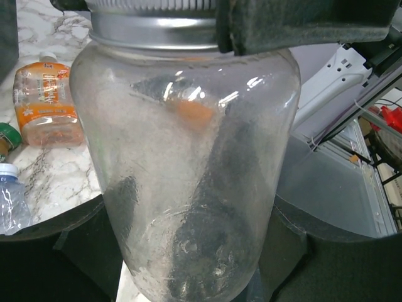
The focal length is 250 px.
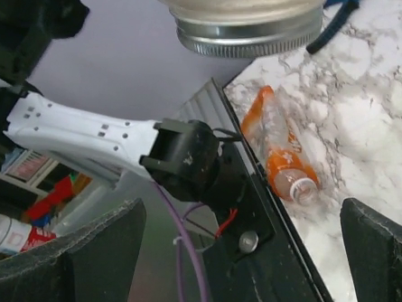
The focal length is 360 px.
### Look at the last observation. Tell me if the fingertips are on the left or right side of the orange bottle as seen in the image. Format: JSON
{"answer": "left"}

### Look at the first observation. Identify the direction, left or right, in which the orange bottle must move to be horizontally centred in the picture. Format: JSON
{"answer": "right"}

